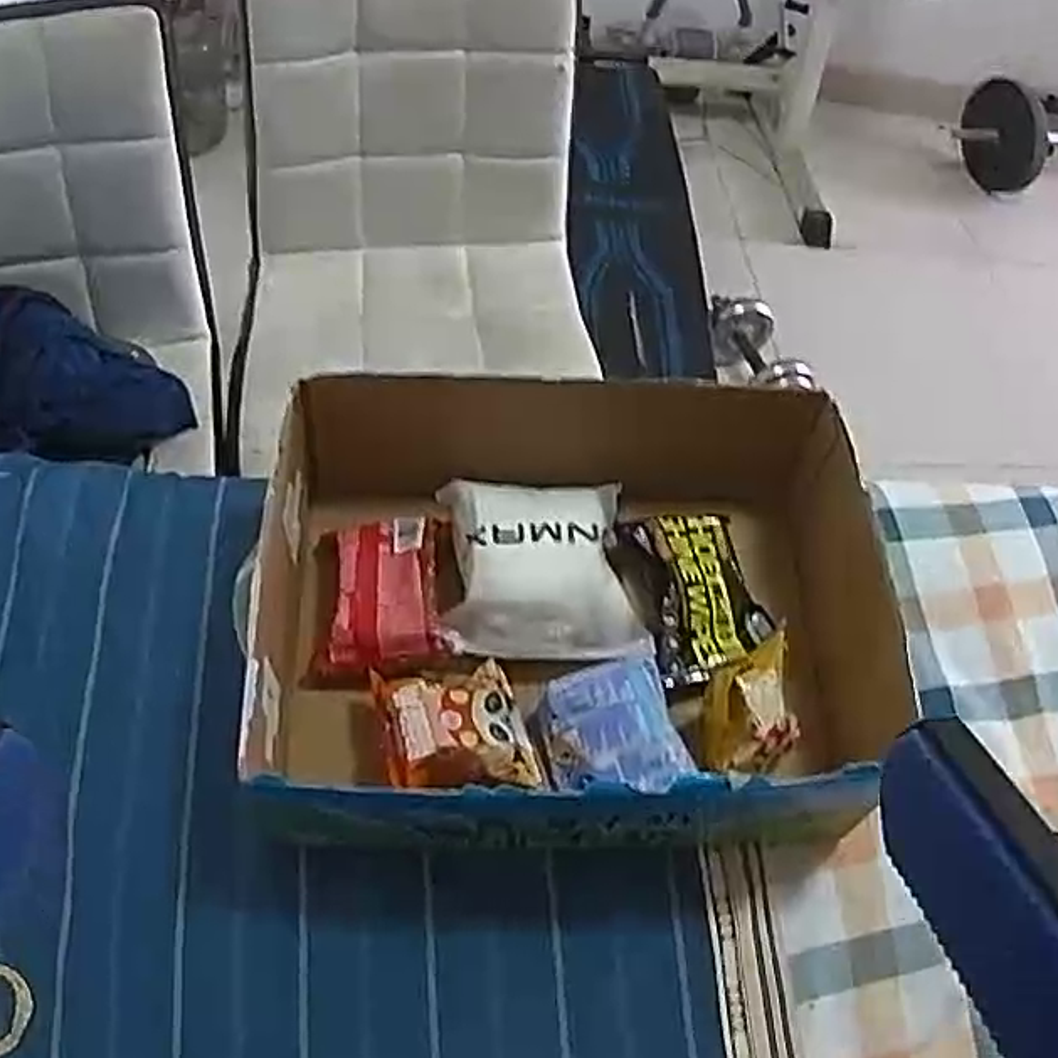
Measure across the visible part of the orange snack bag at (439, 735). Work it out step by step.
Actual size: about 7.8 cm
Opposite edges: (377, 744), (522, 725)
Size in the image = sqrt((522 - 377)^2 + (744 - 725)^2) = 146 px
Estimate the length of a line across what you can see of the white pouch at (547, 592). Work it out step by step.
Actual size: about 10.4 cm
Opposite edges: (544, 488), (549, 661)
Size in the image = sqrt((549 - 544)^2 + (661 - 488)^2) = 173 px
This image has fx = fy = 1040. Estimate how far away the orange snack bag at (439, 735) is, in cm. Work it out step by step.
Depth = focal length * actual size / size in the image = 1040 * 7.8 / 146 = 55.6 cm
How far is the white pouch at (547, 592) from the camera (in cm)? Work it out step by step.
Depth = focal length * actual size / size in the image = 1040 * 10.4 / 173 = 62.5 cm
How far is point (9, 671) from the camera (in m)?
0.57
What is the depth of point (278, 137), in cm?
119.9
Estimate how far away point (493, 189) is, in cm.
127.8
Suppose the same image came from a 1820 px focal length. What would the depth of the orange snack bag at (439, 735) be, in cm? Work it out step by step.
Depth = focal length * actual size / size in the image = 1820 * 7.8 / 146 = 97.2 cm
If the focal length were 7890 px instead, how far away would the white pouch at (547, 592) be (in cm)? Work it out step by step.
Depth = focal length * actual size / size in the image = 7890 * 10.4 / 173 = 474.3 cm
